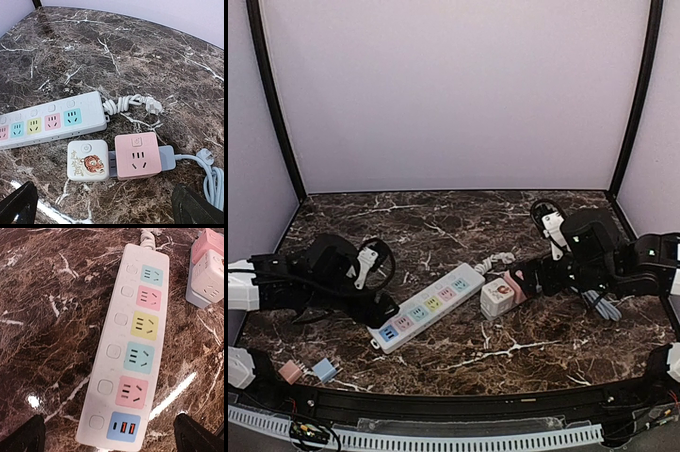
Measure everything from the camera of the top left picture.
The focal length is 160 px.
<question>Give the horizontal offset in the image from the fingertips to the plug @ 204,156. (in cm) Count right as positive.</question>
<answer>18.2</answer>
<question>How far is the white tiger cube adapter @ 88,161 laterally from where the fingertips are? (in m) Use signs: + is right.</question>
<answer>-0.023</answer>
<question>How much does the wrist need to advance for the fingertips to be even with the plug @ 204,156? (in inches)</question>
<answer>5.0</answer>
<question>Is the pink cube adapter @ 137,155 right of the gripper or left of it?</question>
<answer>right</answer>
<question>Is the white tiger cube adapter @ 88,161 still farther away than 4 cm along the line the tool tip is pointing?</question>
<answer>yep</answer>
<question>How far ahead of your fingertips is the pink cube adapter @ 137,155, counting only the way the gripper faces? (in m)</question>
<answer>0.100</answer>
